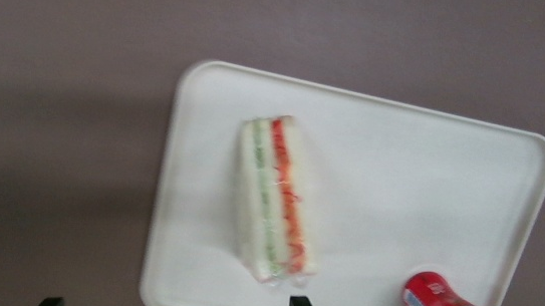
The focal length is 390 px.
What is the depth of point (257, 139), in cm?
36.8
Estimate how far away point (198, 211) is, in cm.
38.2
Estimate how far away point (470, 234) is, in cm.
39.9
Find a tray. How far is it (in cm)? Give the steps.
Location: (420, 190)
Opposite edges: (159, 182), (519, 257)
Span in the image = √((519 − 159)² + (257 − 182)²) = 368 px
Physical span ≈ 38.1 cm
Distance from the camera = focal length × physical span / span in the image = 390 × 38.1 / 368 = 40.4 cm
